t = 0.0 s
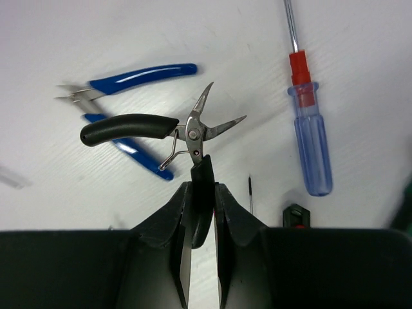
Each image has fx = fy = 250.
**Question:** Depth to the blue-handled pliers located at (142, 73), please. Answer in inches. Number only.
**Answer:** 7.6

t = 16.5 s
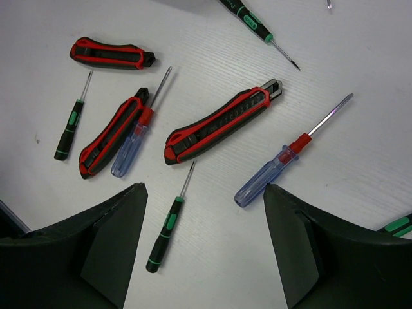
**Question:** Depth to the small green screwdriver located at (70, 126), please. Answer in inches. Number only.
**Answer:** 15.1

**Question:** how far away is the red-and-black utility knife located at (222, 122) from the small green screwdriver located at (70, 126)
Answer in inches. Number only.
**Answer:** 9.6

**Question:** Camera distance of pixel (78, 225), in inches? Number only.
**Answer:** 3.3

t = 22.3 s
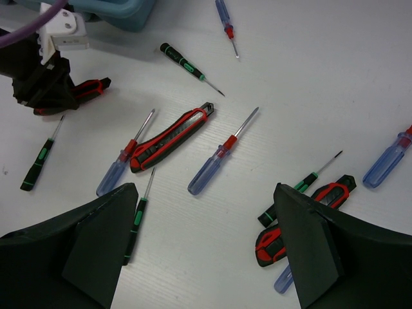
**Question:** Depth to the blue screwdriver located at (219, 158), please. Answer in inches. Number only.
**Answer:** 14.2

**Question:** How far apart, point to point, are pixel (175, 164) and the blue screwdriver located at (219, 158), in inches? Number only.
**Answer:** 2.8

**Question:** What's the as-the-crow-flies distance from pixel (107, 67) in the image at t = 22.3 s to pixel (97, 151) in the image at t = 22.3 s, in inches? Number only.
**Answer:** 6.3

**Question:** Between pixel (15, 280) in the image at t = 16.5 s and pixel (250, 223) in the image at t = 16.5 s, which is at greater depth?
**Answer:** pixel (250, 223) in the image at t = 16.5 s

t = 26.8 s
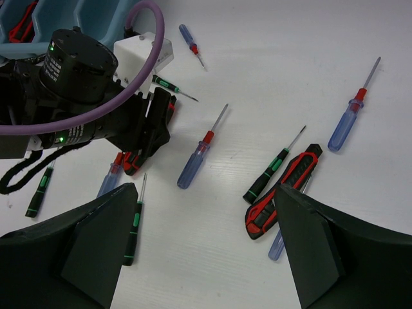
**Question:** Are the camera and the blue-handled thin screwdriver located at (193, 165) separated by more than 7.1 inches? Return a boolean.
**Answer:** true

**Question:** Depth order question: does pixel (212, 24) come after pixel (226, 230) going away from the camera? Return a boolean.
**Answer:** true

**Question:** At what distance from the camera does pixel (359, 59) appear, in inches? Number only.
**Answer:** 15.5

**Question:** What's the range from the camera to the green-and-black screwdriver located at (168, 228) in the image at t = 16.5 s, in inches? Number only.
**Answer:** 12.1

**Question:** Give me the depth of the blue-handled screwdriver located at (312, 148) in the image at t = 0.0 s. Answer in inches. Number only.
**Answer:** 6.9

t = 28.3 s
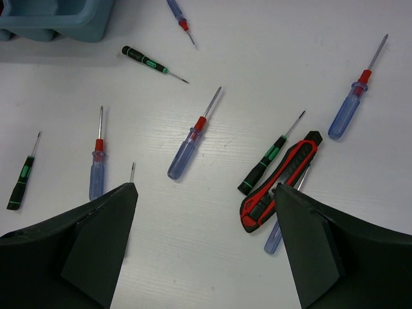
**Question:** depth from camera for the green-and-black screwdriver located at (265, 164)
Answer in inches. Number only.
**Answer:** 13.5

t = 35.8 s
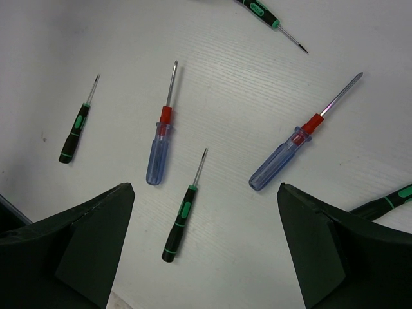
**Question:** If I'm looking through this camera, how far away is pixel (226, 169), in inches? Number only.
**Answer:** 11.9

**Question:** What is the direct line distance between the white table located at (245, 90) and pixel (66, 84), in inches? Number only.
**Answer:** 11.8

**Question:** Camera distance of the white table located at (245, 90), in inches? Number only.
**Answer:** 11.8

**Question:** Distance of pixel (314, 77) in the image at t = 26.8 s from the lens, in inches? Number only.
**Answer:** 16.0

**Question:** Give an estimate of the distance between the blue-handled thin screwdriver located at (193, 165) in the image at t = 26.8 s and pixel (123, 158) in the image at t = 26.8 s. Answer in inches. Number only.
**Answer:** 5.2

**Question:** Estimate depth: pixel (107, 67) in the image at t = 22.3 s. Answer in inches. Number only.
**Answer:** 18.3

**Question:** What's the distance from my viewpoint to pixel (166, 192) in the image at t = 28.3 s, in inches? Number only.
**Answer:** 14.9

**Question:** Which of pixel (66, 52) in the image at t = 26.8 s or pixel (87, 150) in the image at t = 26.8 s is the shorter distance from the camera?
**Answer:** pixel (66, 52) in the image at t = 26.8 s

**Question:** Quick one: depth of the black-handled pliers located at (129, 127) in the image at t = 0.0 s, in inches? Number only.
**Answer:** 5.6

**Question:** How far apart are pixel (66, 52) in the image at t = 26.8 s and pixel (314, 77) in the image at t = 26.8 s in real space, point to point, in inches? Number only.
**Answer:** 14.0

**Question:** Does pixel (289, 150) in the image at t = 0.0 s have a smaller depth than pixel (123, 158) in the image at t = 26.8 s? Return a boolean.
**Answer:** true

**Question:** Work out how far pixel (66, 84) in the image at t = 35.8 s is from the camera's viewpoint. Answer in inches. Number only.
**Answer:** 16.3

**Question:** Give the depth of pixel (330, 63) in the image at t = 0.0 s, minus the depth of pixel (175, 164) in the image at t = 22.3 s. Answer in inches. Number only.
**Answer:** -8.4

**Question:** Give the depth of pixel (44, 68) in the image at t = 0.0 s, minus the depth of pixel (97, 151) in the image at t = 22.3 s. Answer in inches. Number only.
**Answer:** -8.4

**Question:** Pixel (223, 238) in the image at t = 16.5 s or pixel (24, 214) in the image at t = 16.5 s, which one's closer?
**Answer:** pixel (223, 238) in the image at t = 16.5 s

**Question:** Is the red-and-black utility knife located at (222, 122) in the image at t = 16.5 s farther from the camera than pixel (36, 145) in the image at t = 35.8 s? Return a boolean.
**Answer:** false

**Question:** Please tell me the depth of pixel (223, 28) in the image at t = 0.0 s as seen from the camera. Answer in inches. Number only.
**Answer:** 7.2

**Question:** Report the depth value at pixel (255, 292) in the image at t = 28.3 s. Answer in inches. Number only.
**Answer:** 12.5

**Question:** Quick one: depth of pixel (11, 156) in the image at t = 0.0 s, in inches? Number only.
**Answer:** 9.3

